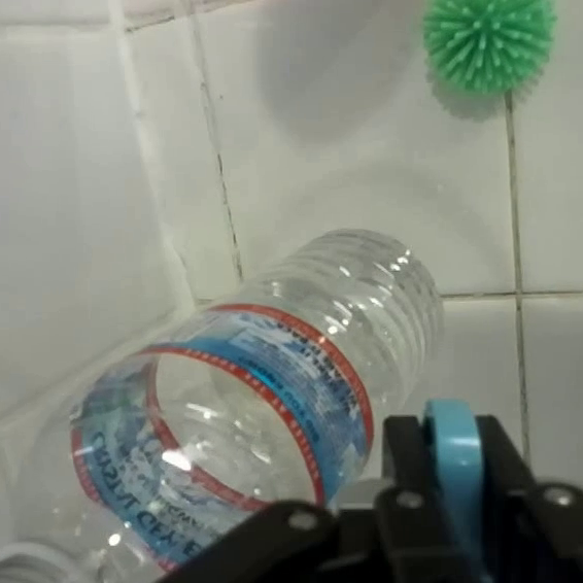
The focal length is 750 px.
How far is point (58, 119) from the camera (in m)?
0.26
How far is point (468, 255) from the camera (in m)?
0.27
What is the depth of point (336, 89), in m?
0.27
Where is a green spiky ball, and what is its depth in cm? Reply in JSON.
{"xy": [486, 32], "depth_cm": 21.8}
